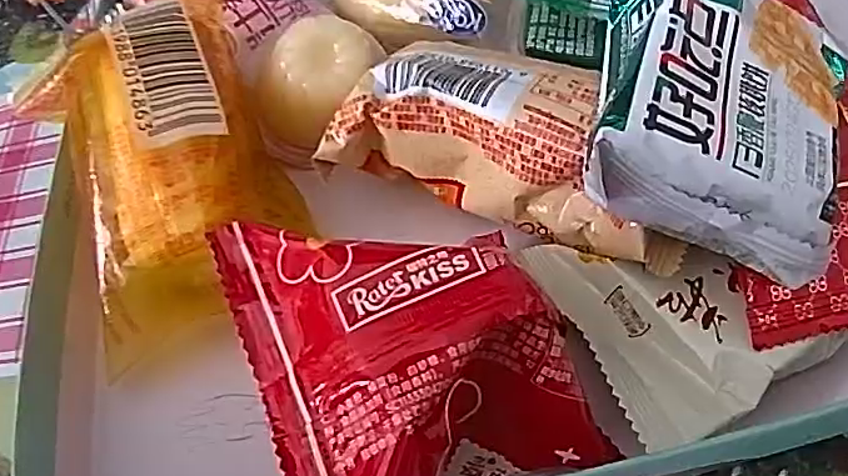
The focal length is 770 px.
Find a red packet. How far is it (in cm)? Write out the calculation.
Pixel: (395, 361)
Edge pixels: (264, 404), (540, 293)
Size in the image = √((540 - 264)² + (404 - 293)²) = 297 px
True size ≈ 5.5 cm
Depth = focal length × true size / size in the image = 770 × 5.5 / 297 = 14.3 cm
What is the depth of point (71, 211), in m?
0.200
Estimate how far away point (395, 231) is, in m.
0.208
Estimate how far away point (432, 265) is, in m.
0.143
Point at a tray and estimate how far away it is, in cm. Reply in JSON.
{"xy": [180, 434], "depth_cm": 18.0}
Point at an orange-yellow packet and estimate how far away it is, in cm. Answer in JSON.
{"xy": [166, 153], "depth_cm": 17.2}
